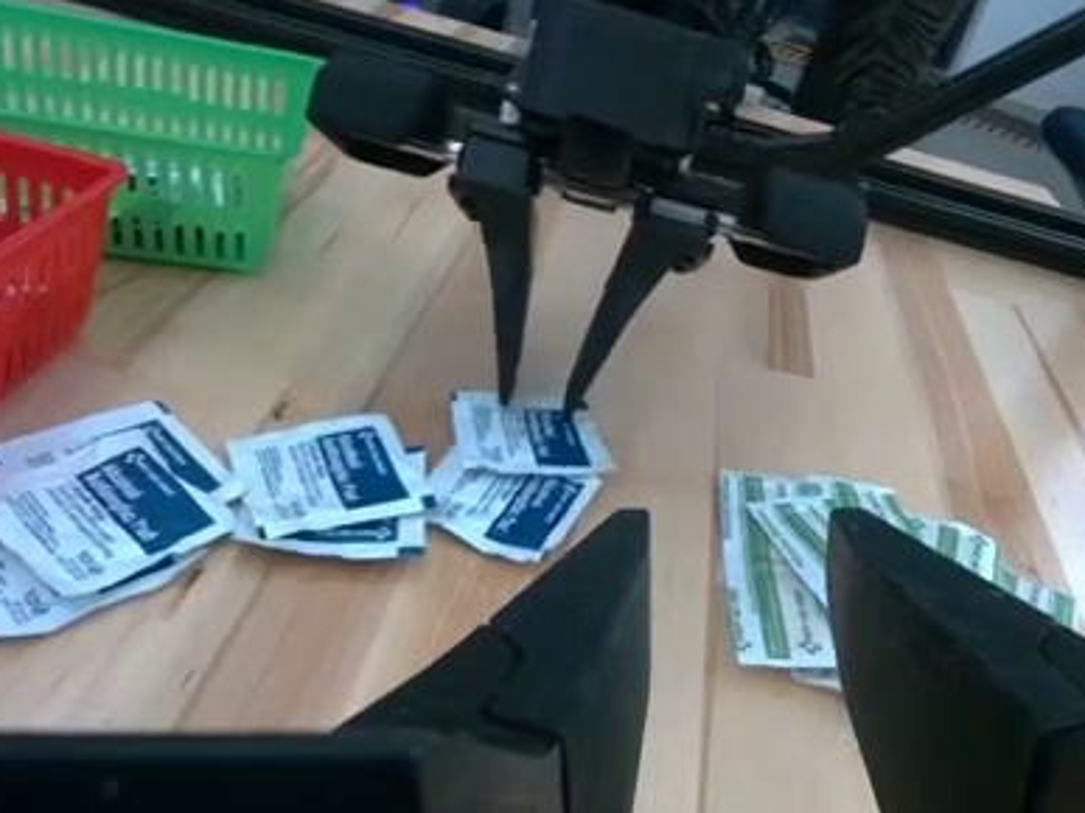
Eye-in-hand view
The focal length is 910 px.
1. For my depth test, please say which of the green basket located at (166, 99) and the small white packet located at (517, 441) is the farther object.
My answer is the green basket.
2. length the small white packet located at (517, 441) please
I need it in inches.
I'd put the small white packet located at (517, 441) at 2.0in.
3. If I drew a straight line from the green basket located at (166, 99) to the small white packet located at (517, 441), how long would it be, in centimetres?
They're about 23.8cm apart.
